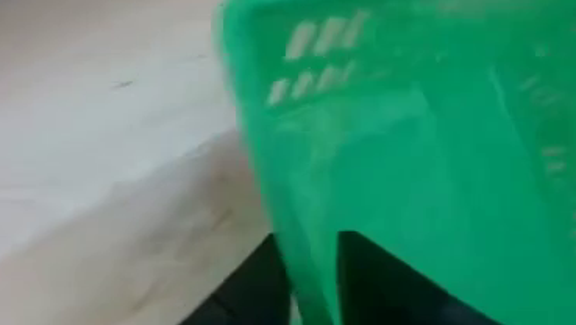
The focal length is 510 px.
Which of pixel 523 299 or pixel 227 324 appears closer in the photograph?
pixel 227 324

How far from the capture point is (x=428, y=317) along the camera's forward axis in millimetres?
68

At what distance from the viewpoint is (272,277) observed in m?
0.082

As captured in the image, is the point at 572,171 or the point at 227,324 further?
the point at 572,171

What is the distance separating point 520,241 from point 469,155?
37 millimetres

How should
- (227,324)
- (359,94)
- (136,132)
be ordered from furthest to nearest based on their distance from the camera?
(136,132) > (359,94) > (227,324)

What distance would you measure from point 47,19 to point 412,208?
0.157 metres

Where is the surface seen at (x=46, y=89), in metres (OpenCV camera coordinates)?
(-0.093, -0.028, 0.190)

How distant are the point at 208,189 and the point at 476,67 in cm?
10.9

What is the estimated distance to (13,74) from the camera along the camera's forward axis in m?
0.188

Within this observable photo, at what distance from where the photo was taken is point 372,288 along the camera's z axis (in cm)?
8.0

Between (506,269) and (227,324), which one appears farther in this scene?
(506,269)

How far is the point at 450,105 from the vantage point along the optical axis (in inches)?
7.24

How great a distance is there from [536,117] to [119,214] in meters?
0.158

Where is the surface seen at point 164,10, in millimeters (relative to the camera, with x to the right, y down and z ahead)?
(-51, -62, 206)

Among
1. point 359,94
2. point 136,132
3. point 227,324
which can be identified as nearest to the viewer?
point 227,324

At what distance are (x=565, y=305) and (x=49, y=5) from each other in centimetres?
22.6

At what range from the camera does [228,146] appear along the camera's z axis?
0.203m

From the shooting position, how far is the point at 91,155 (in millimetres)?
190

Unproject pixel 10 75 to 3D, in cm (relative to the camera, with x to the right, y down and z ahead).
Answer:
(-10.6, -3.3, 18.8)

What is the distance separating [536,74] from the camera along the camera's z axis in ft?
0.602

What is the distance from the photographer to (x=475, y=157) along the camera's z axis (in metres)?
0.186

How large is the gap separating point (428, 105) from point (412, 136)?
13 millimetres
